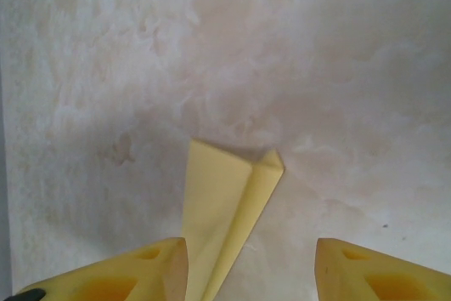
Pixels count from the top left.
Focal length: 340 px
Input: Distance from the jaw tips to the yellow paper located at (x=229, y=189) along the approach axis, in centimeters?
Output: 9.9 cm forward.
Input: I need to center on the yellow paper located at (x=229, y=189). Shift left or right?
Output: It's left for the yellow paper located at (x=229, y=189).
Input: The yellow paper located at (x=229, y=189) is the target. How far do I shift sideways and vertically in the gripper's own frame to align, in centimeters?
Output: It's 1.2 cm left and 5.0 cm down in the gripper's frame.
